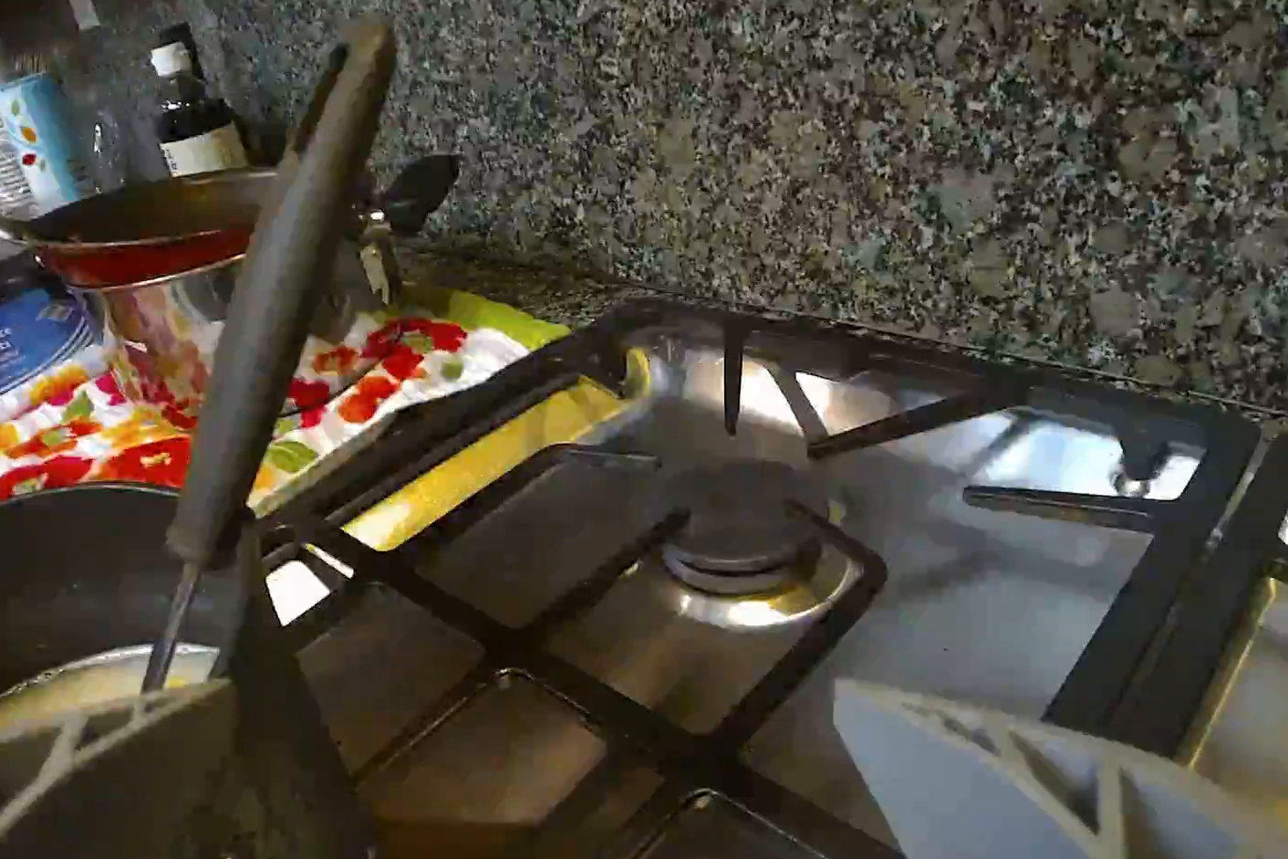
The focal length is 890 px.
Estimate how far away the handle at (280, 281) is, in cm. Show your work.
Real span: about 12.1 cm
Edge pixels: (182, 560), (372, 21)
Span in pixels = sqrt((372 - 182)^2 + (560 - 21)^2) = 572 px
Distance from the camera = focal length * real span / span in pixels = 890 * 12.1 / 572 = 18.8 cm
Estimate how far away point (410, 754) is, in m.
0.259
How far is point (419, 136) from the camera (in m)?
0.679
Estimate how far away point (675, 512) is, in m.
0.328
